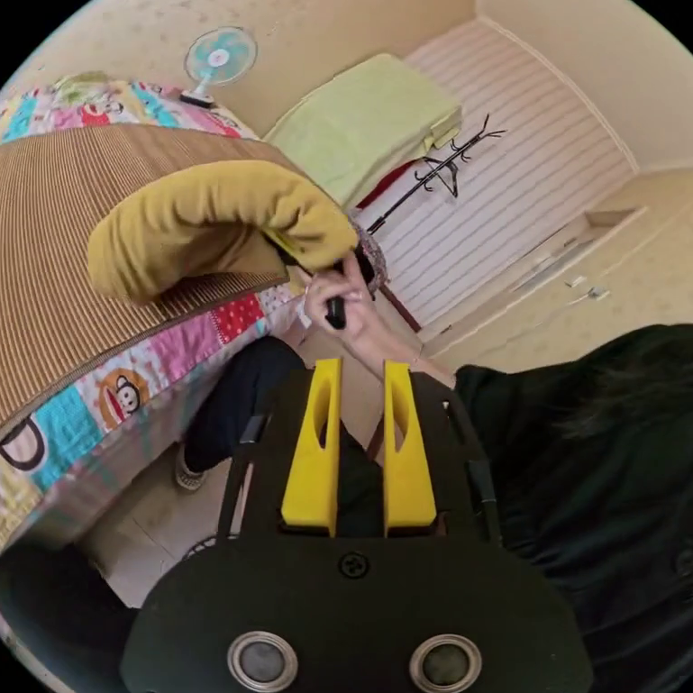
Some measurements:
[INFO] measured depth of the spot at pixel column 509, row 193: 187.2 cm.
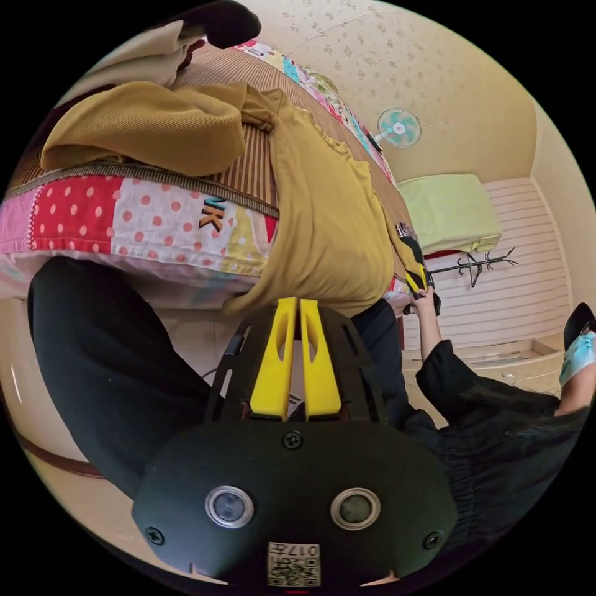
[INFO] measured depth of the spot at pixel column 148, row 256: 13.0 cm.
